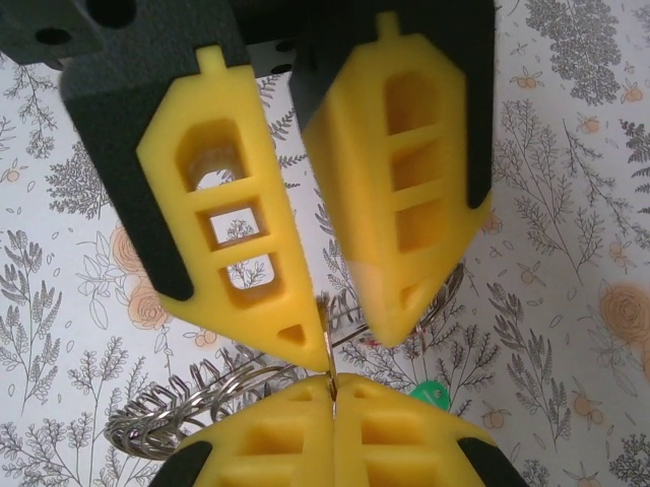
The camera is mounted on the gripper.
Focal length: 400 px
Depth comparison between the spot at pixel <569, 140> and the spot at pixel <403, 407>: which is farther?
spot at pixel <569, 140>
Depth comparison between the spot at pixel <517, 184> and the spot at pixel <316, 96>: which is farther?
spot at pixel <517, 184>
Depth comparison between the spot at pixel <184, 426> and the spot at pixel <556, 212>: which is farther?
spot at pixel <556, 212>
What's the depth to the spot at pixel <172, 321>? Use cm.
24.6
